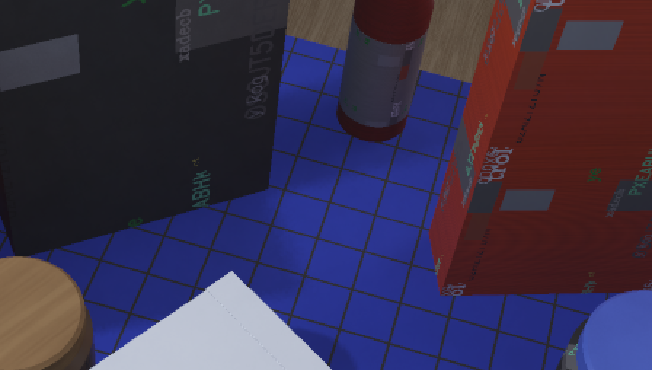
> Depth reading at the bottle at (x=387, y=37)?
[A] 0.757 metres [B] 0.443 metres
[A] 0.757 metres
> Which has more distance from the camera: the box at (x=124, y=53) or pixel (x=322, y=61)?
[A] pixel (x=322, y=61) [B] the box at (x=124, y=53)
[A] pixel (x=322, y=61)
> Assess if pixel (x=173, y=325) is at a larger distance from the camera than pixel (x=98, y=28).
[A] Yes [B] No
[B] No
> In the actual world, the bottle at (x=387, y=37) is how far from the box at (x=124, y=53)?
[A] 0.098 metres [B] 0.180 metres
[B] 0.180 metres
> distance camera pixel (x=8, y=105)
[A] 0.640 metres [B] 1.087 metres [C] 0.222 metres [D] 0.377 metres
[A] 0.640 metres
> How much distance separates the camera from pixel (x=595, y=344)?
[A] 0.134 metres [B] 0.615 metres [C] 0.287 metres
[B] 0.615 metres
